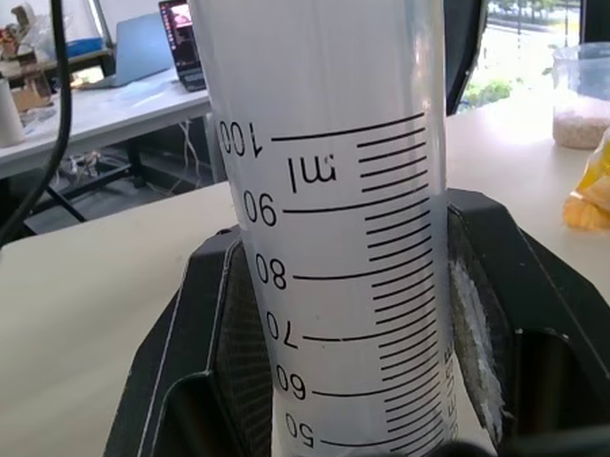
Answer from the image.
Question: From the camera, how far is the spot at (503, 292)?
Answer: Approx. 64 millimeters.

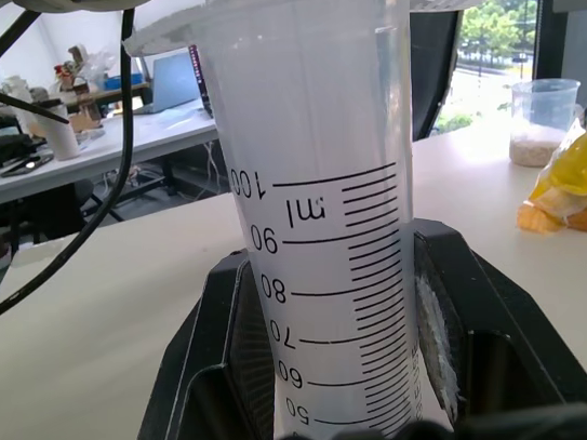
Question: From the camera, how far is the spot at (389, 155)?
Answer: Approx. 70 millimeters.

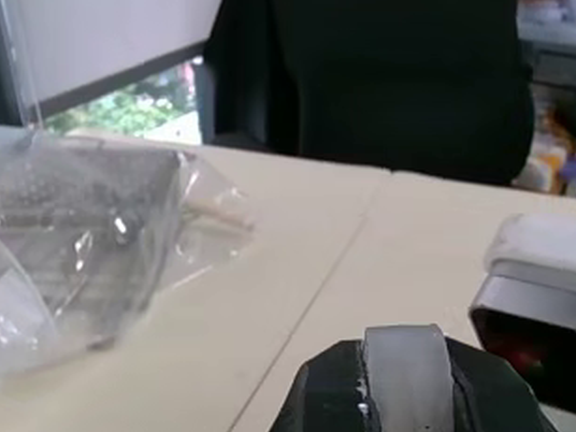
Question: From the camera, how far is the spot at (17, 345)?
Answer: Approx. 417 millimeters.

